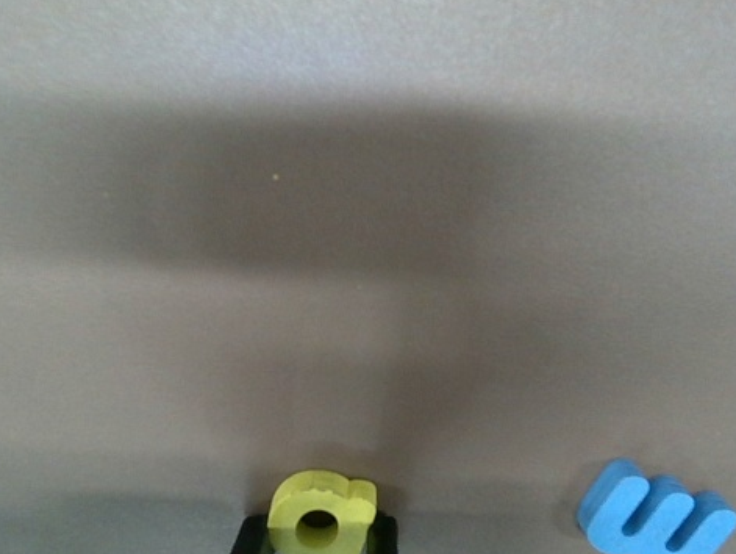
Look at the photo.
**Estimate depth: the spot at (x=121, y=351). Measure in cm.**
~13.3 cm

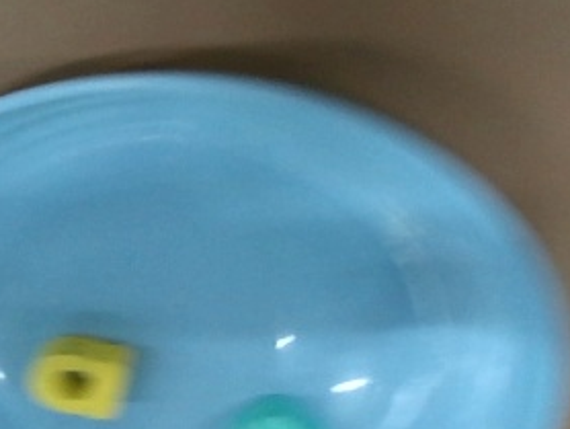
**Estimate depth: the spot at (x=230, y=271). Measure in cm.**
~21.0 cm

